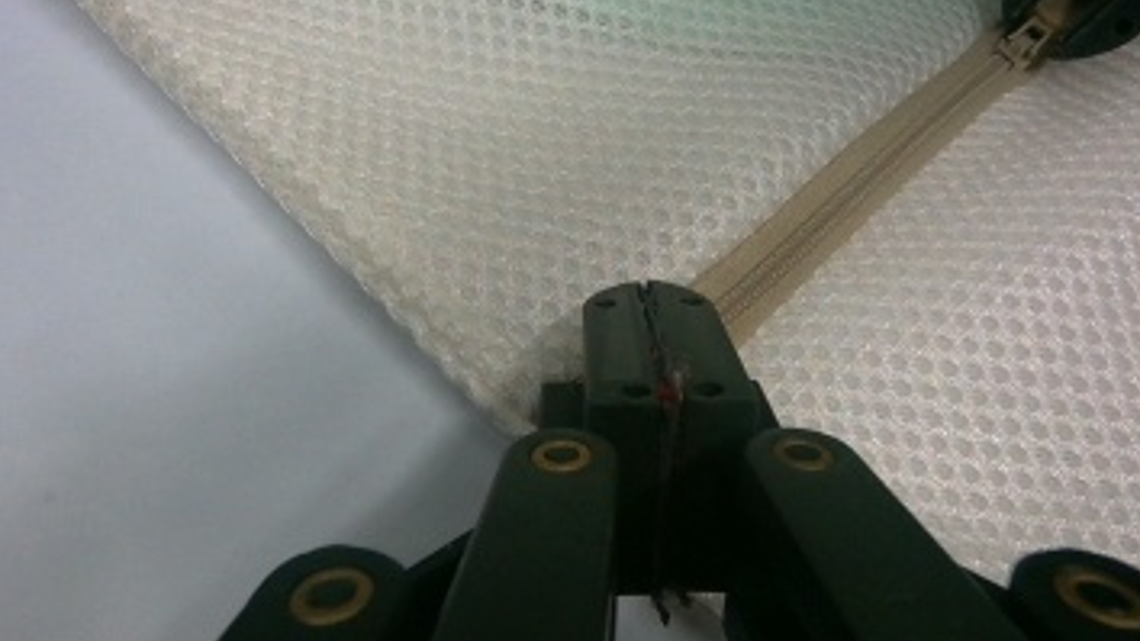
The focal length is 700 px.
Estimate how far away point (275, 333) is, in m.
0.112
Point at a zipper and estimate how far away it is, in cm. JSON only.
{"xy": [755, 278], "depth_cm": 11.0}
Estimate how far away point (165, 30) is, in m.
0.124
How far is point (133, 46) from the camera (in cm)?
12.4
